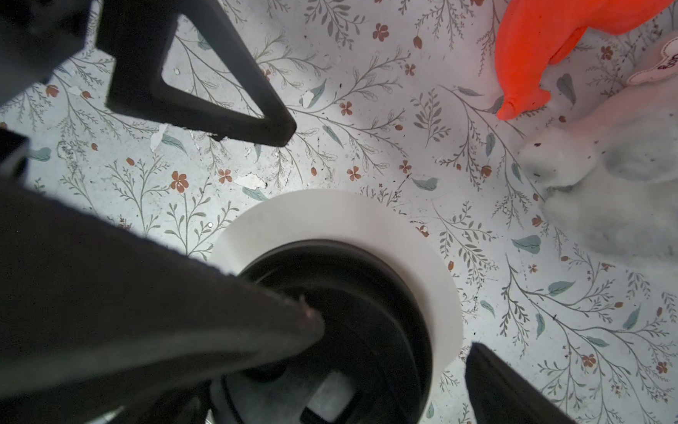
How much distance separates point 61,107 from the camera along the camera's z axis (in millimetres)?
257

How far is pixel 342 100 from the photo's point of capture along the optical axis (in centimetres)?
26.6

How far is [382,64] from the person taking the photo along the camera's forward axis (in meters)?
0.266

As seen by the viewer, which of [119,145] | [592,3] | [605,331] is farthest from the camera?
[605,331]

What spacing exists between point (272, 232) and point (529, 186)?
304 millimetres

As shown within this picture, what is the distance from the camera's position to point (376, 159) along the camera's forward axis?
0.896 feet

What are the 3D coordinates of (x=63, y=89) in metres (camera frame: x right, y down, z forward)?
(-0.270, -0.111, 0.256)

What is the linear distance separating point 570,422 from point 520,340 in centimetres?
30.6

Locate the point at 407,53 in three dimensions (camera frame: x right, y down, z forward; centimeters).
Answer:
(7.0, -15.2, 26.6)

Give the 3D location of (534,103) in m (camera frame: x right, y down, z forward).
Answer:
(0.199, -0.102, 0.261)

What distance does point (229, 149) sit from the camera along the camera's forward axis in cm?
26.4

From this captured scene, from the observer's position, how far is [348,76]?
10.43 inches

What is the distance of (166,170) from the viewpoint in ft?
0.867

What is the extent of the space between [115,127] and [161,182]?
66 mm

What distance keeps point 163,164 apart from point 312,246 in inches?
9.64

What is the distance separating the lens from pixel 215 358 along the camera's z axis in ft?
0.143

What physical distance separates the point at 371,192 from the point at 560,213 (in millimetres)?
201

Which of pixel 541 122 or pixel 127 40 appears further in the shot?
pixel 541 122

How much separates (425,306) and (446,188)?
0.205 m

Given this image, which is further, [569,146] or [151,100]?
[569,146]

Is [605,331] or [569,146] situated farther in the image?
[605,331]

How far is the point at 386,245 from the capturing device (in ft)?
0.328

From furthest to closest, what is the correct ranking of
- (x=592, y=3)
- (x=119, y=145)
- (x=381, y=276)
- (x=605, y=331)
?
(x=605, y=331) → (x=119, y=145) → (x=592, y=3) → (x=381, y=276)
